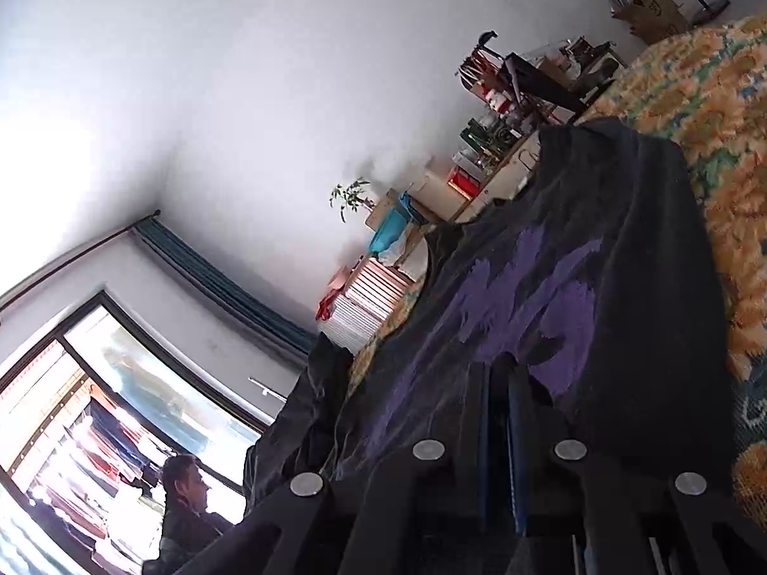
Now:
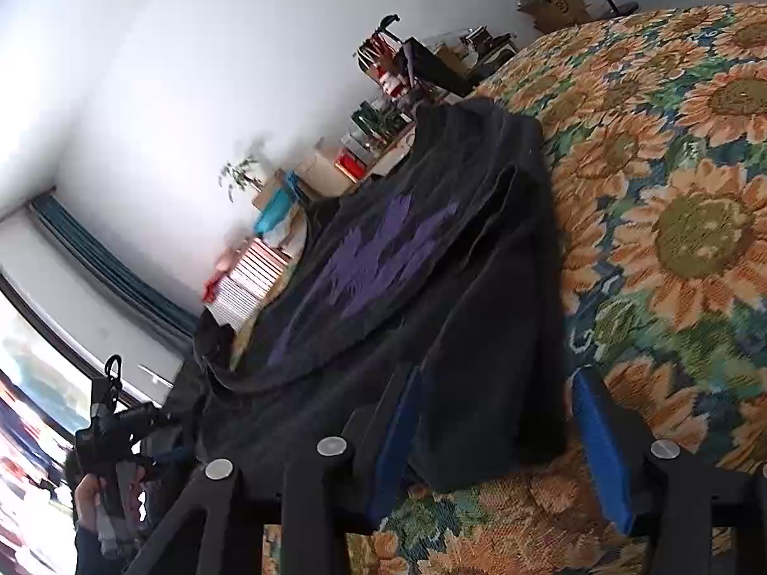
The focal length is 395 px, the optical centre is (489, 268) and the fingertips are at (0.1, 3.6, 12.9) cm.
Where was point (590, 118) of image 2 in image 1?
[734, 142]
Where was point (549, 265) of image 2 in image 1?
[714, 320]
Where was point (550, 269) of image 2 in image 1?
[716, 325]
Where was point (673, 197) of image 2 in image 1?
out of view
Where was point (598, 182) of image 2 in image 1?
[758, 221]
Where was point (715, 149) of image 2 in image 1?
out of view
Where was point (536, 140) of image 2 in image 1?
[680, 168]
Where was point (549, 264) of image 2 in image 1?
[714, 319]
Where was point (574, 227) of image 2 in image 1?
[738, 275]
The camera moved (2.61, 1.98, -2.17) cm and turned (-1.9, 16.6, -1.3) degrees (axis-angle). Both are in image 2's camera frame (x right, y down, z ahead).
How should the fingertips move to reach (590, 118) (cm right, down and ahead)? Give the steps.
Match in image 1: (734, 142)
Lens distortion: too large to triangulate
Estimated depth ≈ 28.6 cm
Right of the camera ≈ 7.9 cm
Down from the camera ≈ -11.8 cm
From the fingertips = (right, down, depth) − fingertips = (7.9, -11.8, 28.6) − (0.1, 3.6, 12.9) = (7.8, -15.4, 15.7) cm
Would closing now pinch that exact spot? no
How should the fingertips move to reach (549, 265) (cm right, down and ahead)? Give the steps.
Match in image 1: (714, 320)
Lens distortion: too large to triangulate
Estimated depth ≈ 20.5 cm
Right of the camera = (x − centre x) × depth ÷ focal length = (549 − 489) × 20.5 ÷ 395 = 3.1 cm
Down from the camera = (y − centre y) × depth ÷ focal length = (265 − 268) × 20.5 ÷ 395 = -0.2 cm
From the fingertips = (right, down, depth) − fingertips = (3.1, -0.2, 20.5) − (0.1, 3.6, 12.9) = (3.0, -3.8, 7.6) cm
Would closing now pinch that exact spot? no
